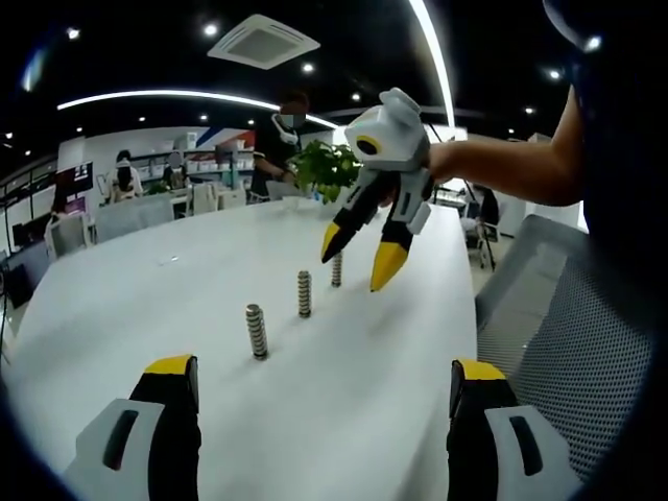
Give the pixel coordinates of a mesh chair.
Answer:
(564,344)

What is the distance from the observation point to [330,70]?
268.4cm

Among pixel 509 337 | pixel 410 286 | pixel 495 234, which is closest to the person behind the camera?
pixel 509 337

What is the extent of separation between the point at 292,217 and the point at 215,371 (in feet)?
2.503

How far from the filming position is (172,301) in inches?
10.43

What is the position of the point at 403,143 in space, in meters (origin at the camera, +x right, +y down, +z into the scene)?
(0.069, -0.109, 0.180)

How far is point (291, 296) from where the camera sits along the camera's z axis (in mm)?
304

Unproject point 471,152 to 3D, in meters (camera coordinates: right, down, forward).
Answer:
(0.178, -0.134, 0.213)

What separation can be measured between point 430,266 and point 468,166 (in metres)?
0.247

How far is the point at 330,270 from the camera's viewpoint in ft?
1.297

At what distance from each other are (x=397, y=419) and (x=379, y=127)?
247 millimetres

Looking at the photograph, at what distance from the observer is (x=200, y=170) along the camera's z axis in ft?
11.832

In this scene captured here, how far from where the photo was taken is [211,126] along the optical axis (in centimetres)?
350.2

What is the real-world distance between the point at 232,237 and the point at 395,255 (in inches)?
20.85

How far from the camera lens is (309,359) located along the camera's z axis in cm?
19.5

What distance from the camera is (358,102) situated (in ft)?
12.360

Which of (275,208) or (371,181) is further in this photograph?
(275,208)

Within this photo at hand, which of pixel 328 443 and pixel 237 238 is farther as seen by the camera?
pixel 237 238
